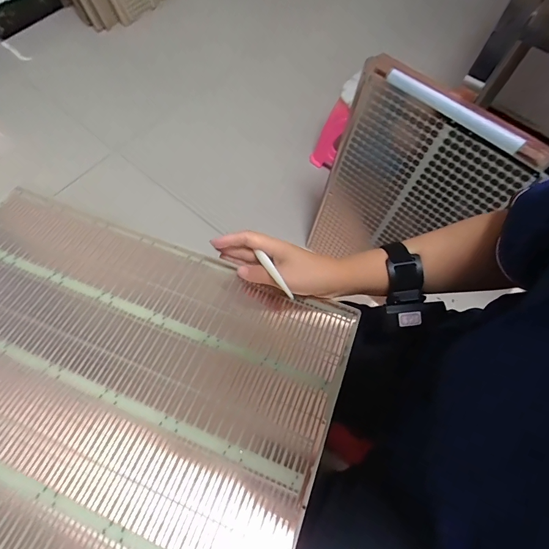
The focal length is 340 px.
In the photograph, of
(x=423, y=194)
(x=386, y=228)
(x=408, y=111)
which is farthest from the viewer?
(x=386, y=228)

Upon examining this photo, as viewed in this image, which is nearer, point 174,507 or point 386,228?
point 174,507

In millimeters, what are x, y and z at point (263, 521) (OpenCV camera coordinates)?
(-10, 220, 306)

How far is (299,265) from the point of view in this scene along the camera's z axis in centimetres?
38.5

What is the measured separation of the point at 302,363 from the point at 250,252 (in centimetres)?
14.5

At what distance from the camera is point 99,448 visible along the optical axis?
0.330 m

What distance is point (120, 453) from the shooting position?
13.05 inches

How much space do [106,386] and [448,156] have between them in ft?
1.885

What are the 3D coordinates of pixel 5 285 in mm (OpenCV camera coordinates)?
(-318, 13, 406)

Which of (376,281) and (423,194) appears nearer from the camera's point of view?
(376,281)

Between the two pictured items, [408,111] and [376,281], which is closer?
[376,281]

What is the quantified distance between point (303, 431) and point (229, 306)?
0.159m

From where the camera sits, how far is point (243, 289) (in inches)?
16.87

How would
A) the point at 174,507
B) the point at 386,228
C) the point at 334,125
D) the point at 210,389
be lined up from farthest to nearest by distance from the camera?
1. the point at 334,125
2. the point at 386,228
3. the point at 210,389
4. the point at 174,507

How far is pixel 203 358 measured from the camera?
0.375 meters

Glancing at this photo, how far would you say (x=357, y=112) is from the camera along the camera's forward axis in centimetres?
59.0

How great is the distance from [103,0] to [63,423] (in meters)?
1.437

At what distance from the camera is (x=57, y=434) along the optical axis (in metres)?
0.333

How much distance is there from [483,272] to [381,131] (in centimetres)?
32.4

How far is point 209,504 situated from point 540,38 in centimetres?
58.9

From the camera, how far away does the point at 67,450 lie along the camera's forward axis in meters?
0.326

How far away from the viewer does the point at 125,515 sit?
11.95 inches

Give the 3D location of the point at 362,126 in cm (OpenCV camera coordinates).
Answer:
(15.4, -25.7, 59.9)
